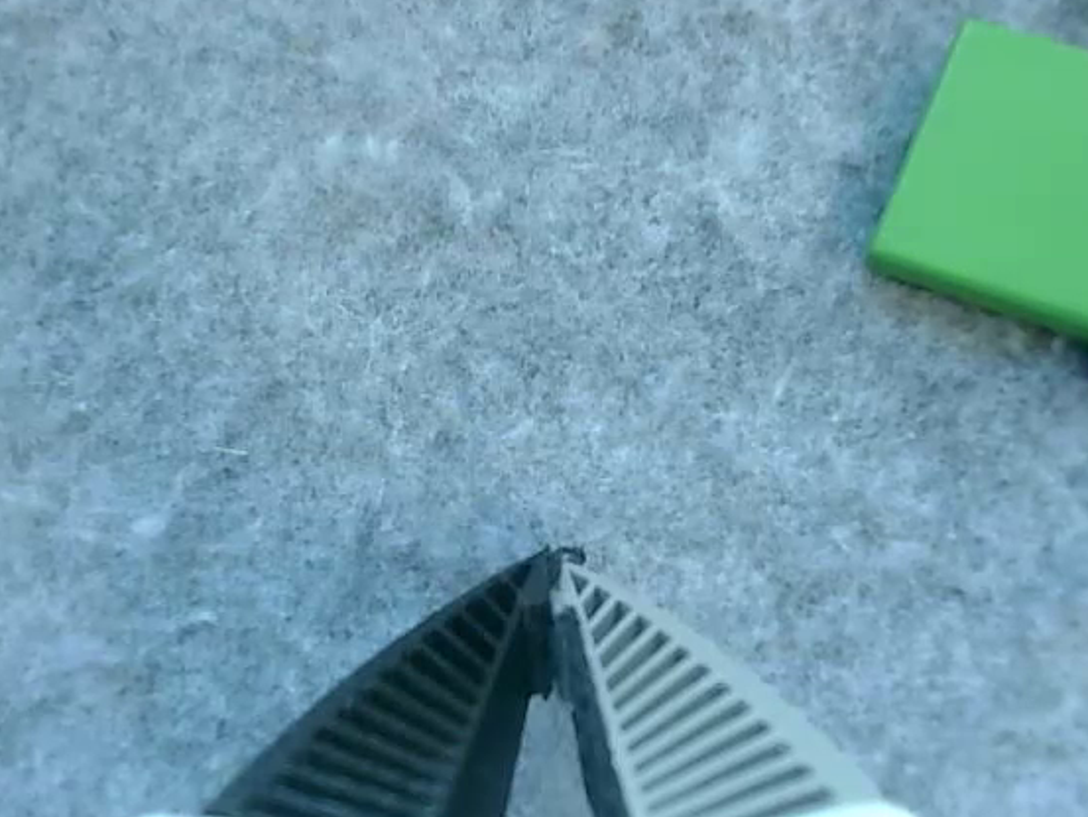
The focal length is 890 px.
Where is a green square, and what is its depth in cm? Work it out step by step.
Location: (1053, 160)
Edges: (1000, 310), (1086, 52)
Span in pixels = sqrt((1086 - 1000)^2 + (310 - 52)^2) = 272 px
Real span ≈ 3.6 cm
Depth = focal length * real span / span in pixels = 890 * 3.6 / 272 = 11.8 cm
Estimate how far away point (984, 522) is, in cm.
12.6
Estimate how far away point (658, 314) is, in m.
0.134
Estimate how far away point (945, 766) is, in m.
0.124
